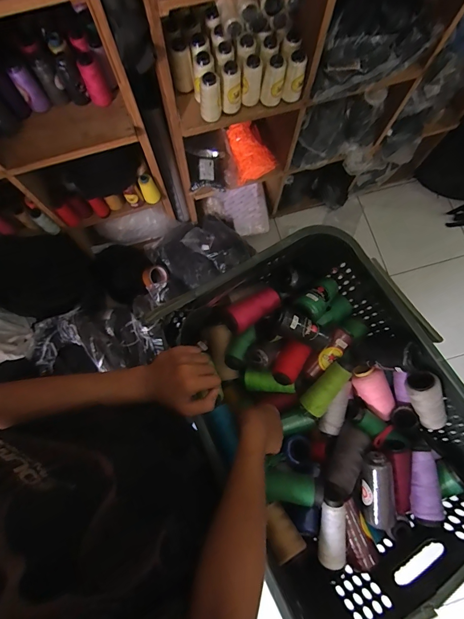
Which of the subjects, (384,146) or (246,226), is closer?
(384,146)

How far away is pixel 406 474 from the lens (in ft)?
1.813

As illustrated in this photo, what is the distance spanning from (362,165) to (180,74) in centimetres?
65.0

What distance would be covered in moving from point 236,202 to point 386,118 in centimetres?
57.9

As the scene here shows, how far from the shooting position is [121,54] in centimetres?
63.1

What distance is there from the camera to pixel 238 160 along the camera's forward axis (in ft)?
3.685

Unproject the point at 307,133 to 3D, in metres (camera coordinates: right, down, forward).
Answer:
(0.227, -0.532, 1.003)

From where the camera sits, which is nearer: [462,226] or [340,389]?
[340,389]

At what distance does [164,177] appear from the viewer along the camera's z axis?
1.136 m

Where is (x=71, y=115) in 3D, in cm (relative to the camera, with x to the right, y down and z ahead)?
(-39.5, -47.7, 81.7)

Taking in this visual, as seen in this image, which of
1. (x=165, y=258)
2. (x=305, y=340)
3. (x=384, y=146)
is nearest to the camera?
(x=305, y=340)

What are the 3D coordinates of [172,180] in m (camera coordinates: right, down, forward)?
(-0.203, -0.446, 1.144)

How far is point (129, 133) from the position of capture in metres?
0.812

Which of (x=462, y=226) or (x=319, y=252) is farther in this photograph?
(x=462, y=226)

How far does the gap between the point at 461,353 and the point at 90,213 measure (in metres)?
1.497

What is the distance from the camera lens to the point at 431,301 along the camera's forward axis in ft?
4.581

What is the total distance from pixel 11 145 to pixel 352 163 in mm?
978

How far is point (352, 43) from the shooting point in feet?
2.461

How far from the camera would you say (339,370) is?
1.905 ft

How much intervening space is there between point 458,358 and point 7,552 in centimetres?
156.0

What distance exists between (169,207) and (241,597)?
45.20 inches

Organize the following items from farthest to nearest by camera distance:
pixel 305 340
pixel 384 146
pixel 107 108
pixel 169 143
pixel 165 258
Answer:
pixel 165 258
pixel 384 146
pixel 169 143
pixel 107 108
pixel 305 340

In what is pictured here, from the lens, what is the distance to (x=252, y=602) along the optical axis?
32.2 centimetres
